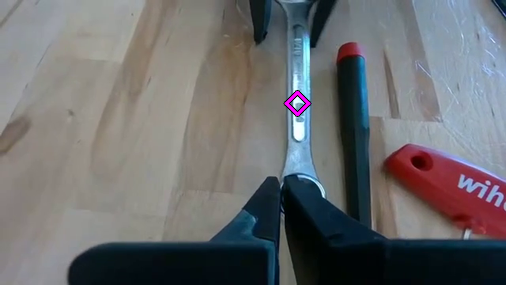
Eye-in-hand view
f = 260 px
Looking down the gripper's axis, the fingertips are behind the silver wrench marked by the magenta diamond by 28 mm.
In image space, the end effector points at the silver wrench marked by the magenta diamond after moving up.
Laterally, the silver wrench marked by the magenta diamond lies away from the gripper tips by 8 mm to the right.
